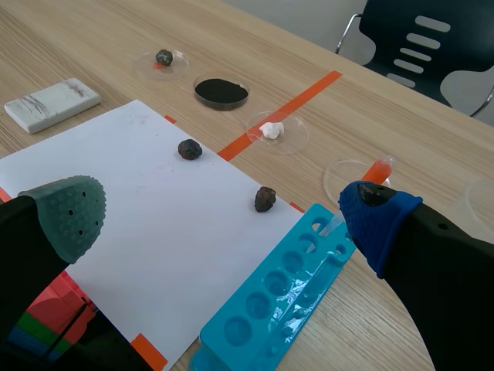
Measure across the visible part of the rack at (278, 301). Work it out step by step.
True size ≈ 5.3 cm
Opposite edges: (244, 280), (306, 322)
Size in pixels = √((306 - 244)² + (322 - 280)²) = 75 px
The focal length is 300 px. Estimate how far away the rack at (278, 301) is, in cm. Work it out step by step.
Depth = focal length · true size / size in pixels = 300 · 5.3 / 75 = 21.2 cm
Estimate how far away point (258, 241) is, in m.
0.322
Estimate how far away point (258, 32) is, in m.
0.634
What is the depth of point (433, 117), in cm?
51.3
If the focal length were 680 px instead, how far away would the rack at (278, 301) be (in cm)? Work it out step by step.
Depth = focal length · true size / size in pixels = 680 · 5.3 / 75 = 48.1 cm
